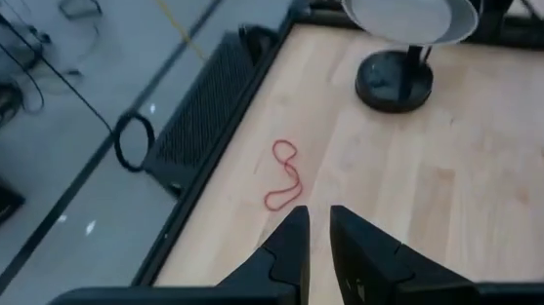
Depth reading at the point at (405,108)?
0.50 meters
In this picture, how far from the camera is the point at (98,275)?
1.33 meters
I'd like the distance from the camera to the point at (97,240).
1.42 meters
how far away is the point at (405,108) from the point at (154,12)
2.37 meters
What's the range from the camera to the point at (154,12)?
2.38 meters
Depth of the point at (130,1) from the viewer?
2.52 meters
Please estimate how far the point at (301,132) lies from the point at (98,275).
1.25 meters
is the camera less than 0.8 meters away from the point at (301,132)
yes
